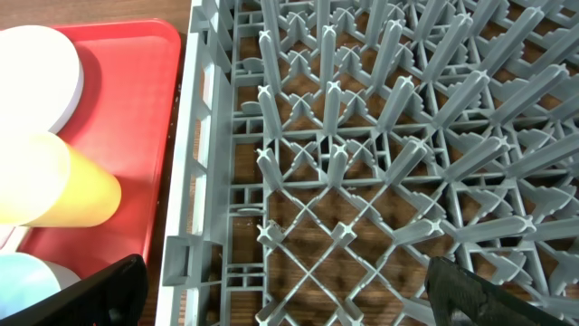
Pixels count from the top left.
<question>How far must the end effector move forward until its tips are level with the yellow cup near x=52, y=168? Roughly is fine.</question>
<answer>About 15 cm.</answer>
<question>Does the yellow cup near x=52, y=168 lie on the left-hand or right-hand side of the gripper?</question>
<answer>Left.</answer>
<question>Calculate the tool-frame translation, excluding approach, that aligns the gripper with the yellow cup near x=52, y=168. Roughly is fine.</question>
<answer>Left 20 cm and down 4 cm.</answer>
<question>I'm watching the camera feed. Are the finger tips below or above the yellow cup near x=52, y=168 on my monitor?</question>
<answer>Below.</answer>
